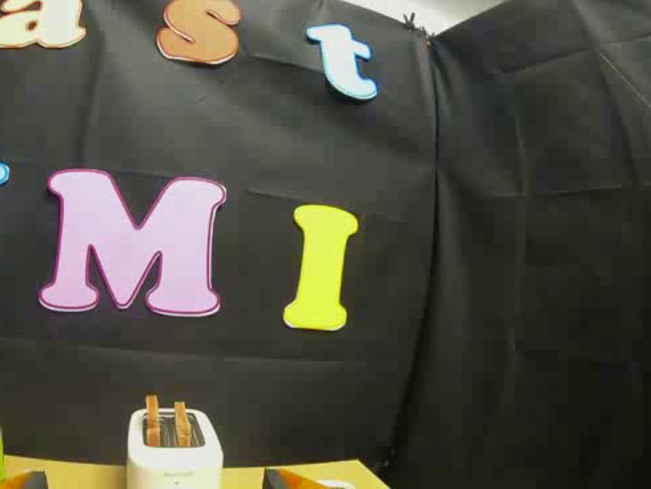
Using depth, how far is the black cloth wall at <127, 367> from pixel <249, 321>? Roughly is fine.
About 262 millimetres apart.
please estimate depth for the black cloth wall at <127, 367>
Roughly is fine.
705 millimetres.
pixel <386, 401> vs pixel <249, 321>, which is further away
Pixel <386, 401> is further away.
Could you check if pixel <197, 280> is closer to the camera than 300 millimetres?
Nope.
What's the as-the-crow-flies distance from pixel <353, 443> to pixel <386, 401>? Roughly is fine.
It's about 139 millimetres.
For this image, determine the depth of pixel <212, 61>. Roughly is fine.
Its depth is about 879 millimetres.
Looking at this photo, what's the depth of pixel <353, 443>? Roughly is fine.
954 millimetres, roughly.
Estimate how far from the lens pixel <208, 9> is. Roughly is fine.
Depth: 898 millimetres.
